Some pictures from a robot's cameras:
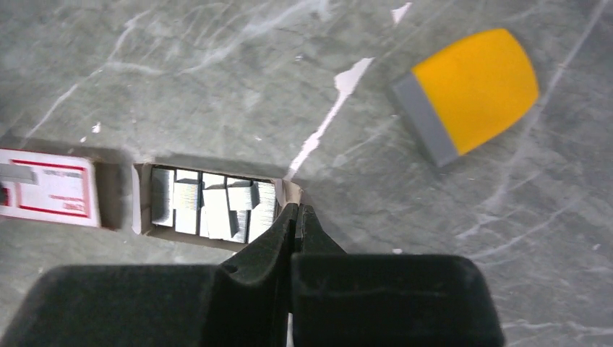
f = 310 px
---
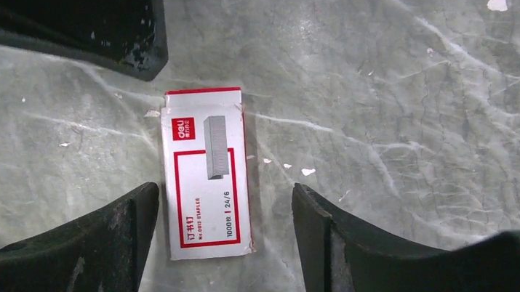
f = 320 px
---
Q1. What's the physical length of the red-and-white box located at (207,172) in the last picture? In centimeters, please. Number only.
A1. 7.5

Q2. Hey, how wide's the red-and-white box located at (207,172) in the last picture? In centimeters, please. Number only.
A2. 3.6

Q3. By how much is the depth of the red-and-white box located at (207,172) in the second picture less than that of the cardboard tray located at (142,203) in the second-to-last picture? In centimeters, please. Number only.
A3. 2.7

